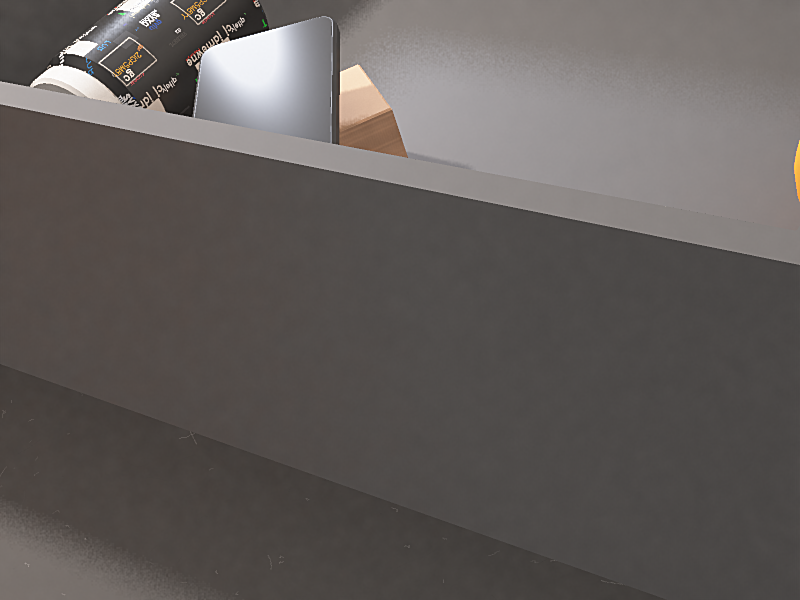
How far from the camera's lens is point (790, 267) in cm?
40.9

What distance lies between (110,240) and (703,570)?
25.7 cm

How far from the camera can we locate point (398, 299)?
1.727ft

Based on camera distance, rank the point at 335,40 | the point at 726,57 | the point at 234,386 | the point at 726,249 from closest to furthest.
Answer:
1. the point at 726,249
2. the point at 234,386
3. the point at 335,40
4. the point at 726,57

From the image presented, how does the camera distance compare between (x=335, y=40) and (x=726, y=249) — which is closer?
(x=726, y=249)

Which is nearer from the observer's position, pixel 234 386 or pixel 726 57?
pixel 234 386

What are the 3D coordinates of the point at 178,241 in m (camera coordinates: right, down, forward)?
(-0.082, -0.022, 0.587)

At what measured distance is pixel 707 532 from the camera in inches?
20.09

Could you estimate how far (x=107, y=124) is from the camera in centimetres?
56.3

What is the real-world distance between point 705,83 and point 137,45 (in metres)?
0.290

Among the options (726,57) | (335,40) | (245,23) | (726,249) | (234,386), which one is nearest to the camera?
(726,249)

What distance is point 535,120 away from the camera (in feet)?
2.612

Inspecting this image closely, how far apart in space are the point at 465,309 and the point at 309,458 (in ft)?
0.517

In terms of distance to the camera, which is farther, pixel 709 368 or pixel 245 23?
pixel 245 23

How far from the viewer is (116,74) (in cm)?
81.2

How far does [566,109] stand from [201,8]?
0.671 feet

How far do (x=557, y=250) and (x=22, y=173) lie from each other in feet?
0.839

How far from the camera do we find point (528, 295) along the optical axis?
0.483 m

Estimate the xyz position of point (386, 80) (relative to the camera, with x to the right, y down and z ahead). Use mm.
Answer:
(-7, -119, 866)

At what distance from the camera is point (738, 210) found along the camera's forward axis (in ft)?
2.291

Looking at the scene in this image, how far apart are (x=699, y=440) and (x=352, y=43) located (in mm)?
481

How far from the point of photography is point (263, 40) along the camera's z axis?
759 millimetres

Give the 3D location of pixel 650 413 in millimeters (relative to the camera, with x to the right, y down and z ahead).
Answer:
(77, 35, 486)
